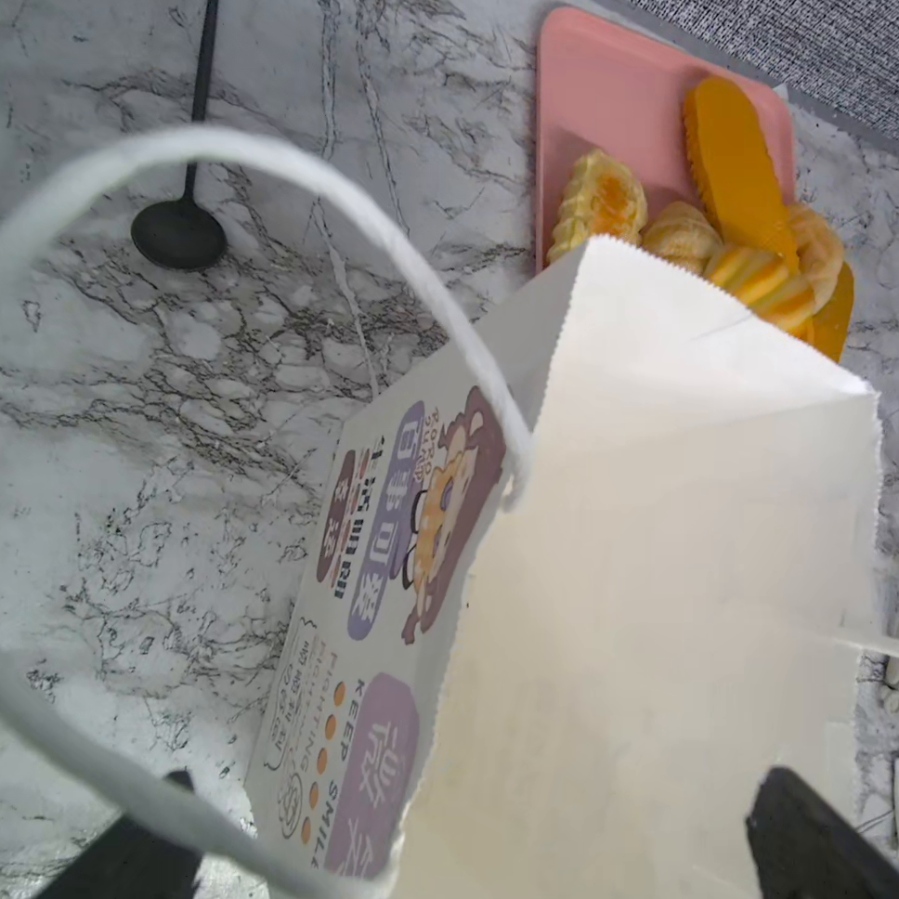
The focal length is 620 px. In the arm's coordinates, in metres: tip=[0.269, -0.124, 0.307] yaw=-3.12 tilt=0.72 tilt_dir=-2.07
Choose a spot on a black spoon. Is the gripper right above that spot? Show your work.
Black spoon: at (177, 234)
Going straight down, the gripper lands at: (257, 617)
Gap right in the image ≈ -0.055 m
Gap up in the image ≈ 0.203 m
Image right, in the arm's axes = (cos(yaw), sin(yaw)) = (cos(-3.12), sin(-3.12)) = (-1.000, -0.022)
Image up, in the arm's axes = (-sin(yaw), cos(yaw)) = (0.022, -1.000)
Move = gap right × image right + gap up × image up = -0.055 × (-1.000, -0.022) + 0.203 × (0.022, -1.000) = (0.059, -0.202) m
Goal = tip + move = (0.269, -0.124) + (0.059, -0.202) = (0.328, -0.326) m
Distance to move = √(0.059² + (-0.202)²) = 0.210 m
Lined up (within 0.02 m)? 0.210 ≥ 0.02, so no
